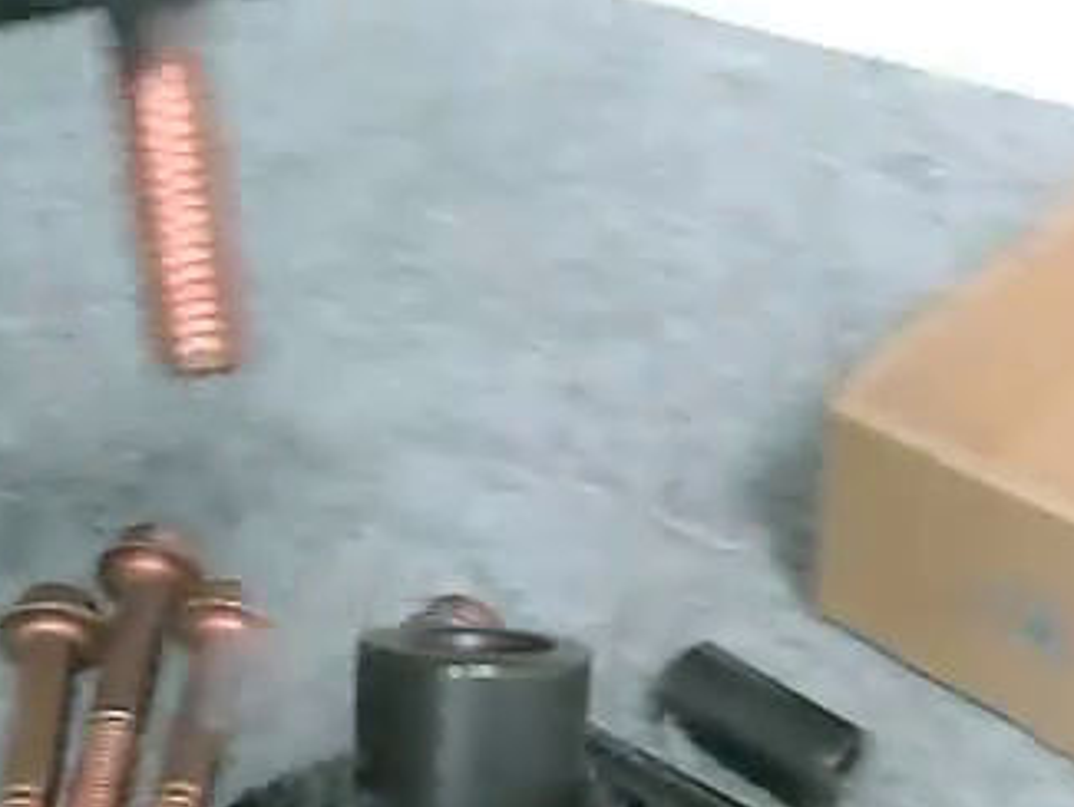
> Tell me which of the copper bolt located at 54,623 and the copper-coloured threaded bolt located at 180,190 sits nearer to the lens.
The copper-coloured threaded bolt is in front.
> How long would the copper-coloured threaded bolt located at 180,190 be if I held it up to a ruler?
It's 0.030 m long.
